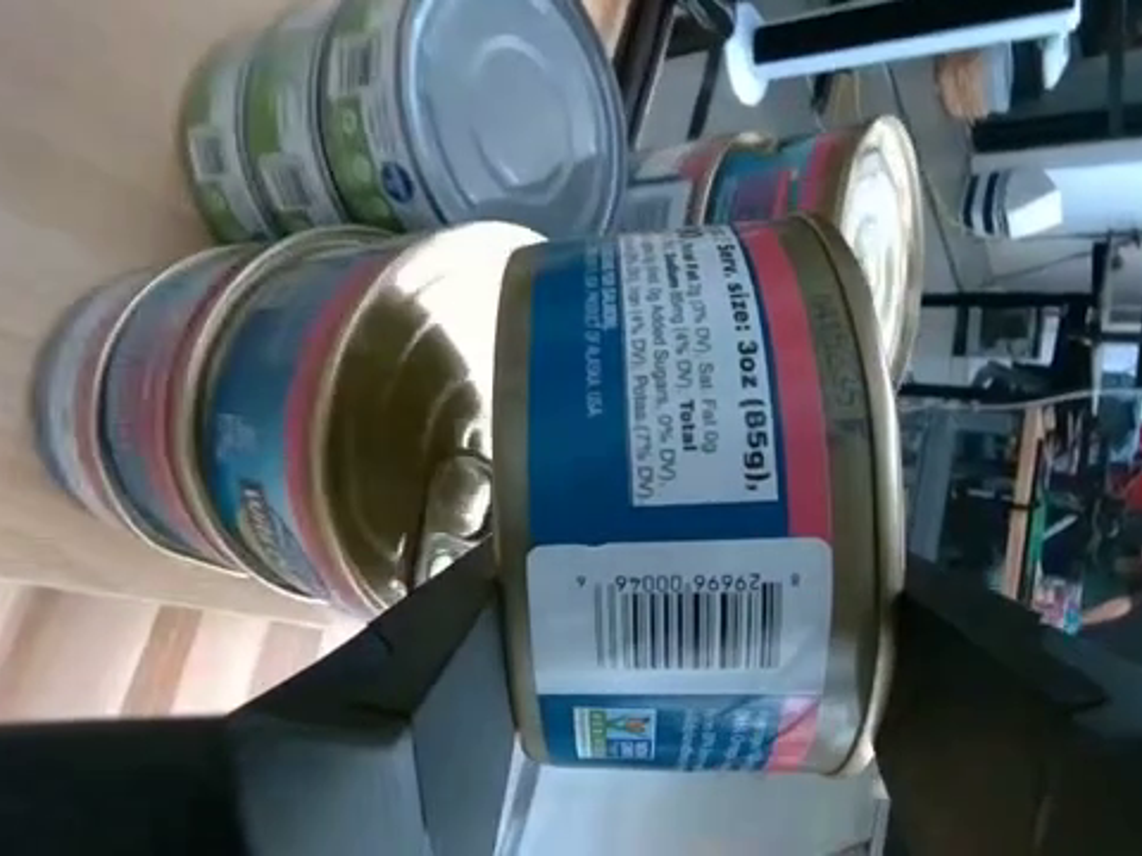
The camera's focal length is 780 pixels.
Q: Before I do anything, I need to know how wide the can @ (698,526) is.
A) 43 mm
B) 12 mm
C) 23 mm
A: A) 43 mm
Q: How far apart are the tin @ (212,146) and the can @ (698,526) in real space, point to point?
A) 194 mm
B) 282 mm
C) 133 mm
D) 92 mm
A: A) 194 mm
Q: Which of the can @ (698,526) and the tin @ (212,146) is at the greater distance from the camera?
A) the can
B) the tin
A: B) the tin
